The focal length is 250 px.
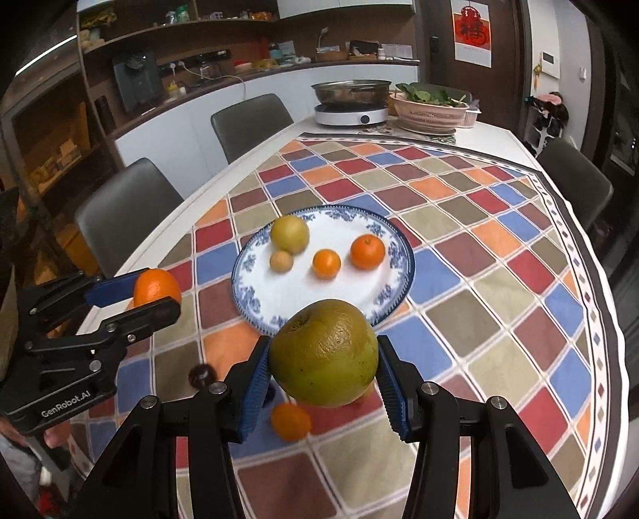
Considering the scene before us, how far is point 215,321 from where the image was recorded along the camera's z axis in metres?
0.262

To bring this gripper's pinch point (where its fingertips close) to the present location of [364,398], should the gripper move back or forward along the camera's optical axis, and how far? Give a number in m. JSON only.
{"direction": "forward", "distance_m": 0.061}

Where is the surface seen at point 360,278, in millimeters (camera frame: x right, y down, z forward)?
(42, 3, 274)

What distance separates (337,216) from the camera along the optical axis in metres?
0.345

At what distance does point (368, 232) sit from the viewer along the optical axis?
0.317 m

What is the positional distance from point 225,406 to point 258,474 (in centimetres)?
15.2

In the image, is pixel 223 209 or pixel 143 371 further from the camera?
pixel 223 209

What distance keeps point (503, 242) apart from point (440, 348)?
0.675 ft

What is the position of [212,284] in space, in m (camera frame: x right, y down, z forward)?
(-0.146, 0.012, 0.302)

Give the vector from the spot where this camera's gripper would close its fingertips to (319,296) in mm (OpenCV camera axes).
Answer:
(-6, -14, 137)

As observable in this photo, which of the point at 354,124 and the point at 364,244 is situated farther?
the point at 354,124

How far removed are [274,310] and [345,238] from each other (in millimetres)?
134

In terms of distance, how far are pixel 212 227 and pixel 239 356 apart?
0.254 metres

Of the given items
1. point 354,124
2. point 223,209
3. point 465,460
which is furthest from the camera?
point 354,124

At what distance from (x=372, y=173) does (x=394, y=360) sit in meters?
0.427

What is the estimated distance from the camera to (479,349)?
20.0 cm

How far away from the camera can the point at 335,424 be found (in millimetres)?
179

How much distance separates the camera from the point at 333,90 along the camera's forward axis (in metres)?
0.593

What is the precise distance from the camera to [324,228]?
33.6cm

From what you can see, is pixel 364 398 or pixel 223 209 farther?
pixel 223 209

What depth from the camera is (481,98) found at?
4.543 ft

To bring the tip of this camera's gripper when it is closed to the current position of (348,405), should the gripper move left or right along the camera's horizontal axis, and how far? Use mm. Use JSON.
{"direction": "right", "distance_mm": 20}

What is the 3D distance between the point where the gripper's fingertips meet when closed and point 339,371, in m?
0.042

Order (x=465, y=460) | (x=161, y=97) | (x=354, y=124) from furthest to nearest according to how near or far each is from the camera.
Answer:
(x=161, y=97)
(x=354, y=124)
(x=465, y=460)

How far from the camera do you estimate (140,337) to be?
10.4 centimetres

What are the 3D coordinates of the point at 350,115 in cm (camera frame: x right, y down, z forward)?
(8.0, -47.0, 61.3)

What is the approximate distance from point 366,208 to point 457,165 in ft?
0.935
